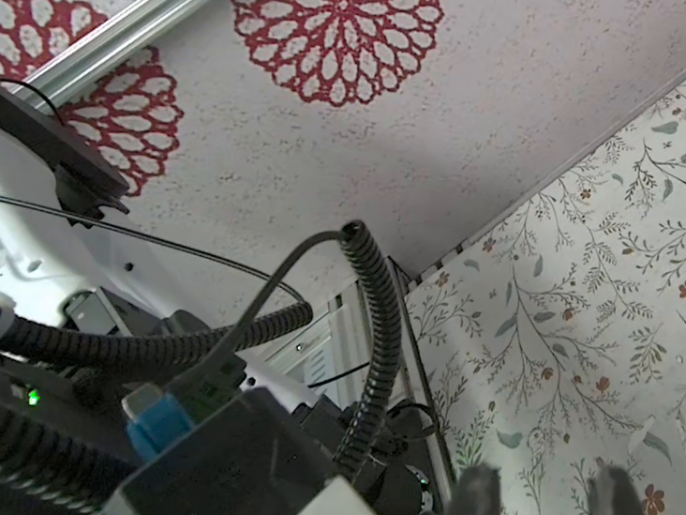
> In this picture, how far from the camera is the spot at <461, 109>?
71.8 cm
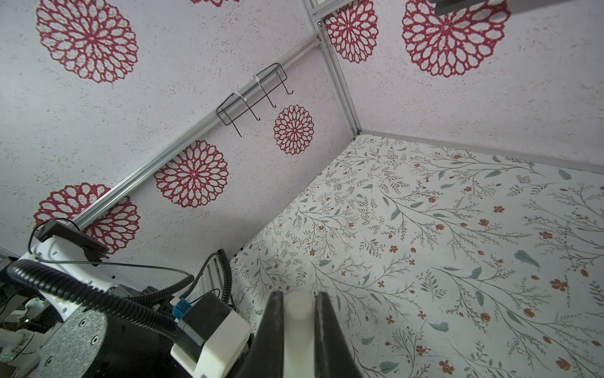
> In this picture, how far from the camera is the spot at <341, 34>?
67.7 cm
